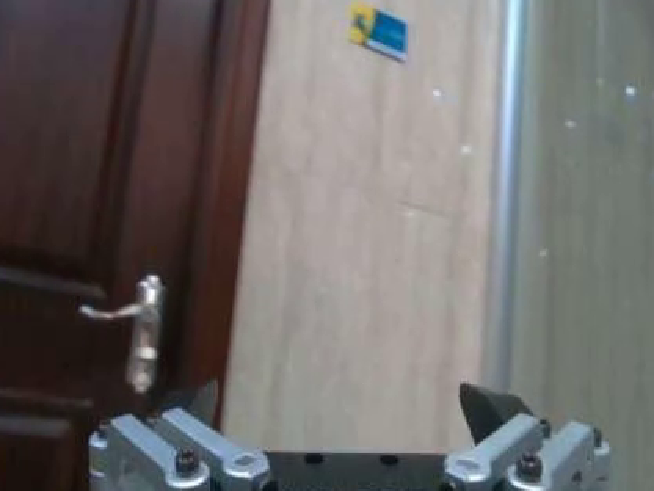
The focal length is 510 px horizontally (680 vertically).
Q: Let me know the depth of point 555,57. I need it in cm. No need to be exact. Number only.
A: 111
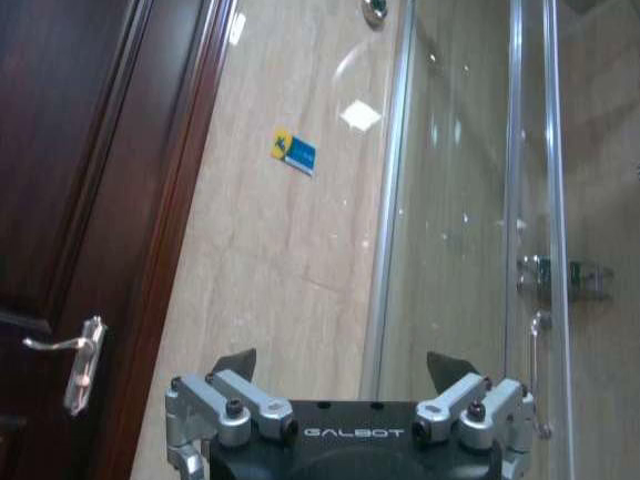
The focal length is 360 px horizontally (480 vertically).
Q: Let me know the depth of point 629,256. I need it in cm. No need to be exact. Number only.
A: 123
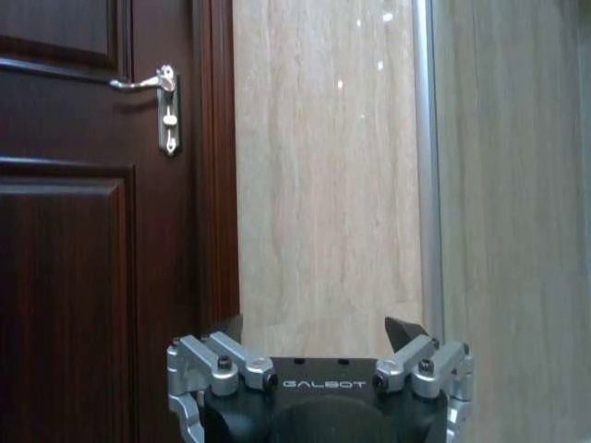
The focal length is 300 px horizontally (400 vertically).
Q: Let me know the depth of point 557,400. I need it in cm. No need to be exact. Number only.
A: 100
